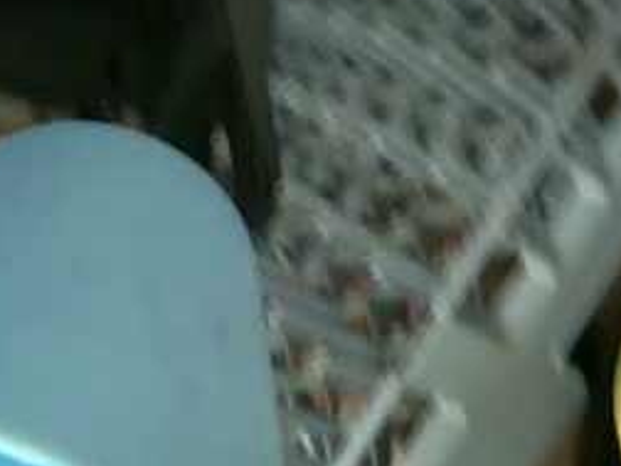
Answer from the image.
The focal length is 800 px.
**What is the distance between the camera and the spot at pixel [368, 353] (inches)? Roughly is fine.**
About 19 in.

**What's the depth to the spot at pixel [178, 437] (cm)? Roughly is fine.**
About 7 cm.

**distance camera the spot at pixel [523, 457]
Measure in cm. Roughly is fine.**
About 37 cm.

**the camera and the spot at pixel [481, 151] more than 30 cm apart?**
Yes.

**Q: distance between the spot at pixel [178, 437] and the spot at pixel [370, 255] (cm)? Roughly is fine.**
About 44 cm.

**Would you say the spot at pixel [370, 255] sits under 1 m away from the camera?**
Yes.

